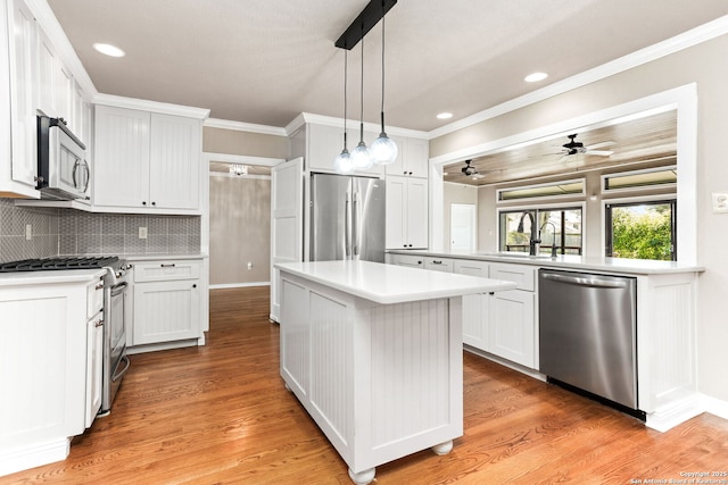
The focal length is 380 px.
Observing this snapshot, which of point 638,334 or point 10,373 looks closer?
point 10,373

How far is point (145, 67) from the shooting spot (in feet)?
9.58

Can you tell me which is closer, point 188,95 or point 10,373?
point 10,373

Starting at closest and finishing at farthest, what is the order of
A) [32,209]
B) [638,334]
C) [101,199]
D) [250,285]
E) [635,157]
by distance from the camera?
[638,334] < [32,209] < [101,199] < [635,157] < [250,285]

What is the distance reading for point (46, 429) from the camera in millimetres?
1819

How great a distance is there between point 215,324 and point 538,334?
3.57m

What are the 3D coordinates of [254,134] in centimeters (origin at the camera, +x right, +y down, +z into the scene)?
(-132, -130, 453)

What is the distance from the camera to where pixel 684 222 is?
246cm

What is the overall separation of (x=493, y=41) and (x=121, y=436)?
10.8 feet

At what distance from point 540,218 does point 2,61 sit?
29.6ft

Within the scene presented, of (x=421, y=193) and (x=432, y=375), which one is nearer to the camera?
(x=432, y=375)

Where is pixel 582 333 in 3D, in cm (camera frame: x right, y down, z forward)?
(145, 60, 250)

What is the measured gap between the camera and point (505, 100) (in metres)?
3.63

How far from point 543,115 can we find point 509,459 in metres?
2.83

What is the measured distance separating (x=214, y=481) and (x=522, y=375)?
2.31 metres

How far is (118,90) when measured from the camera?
11.0 feet

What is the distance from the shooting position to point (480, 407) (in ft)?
7.89

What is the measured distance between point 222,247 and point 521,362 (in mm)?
6053

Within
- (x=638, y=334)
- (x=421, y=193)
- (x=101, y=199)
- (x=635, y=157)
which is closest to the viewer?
(x=638, y=334)

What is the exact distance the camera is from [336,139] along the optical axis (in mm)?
4293

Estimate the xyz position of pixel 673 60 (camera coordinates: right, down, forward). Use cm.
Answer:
(206, -121, 250)

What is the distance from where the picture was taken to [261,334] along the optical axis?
4.10 meters

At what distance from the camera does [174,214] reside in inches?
149
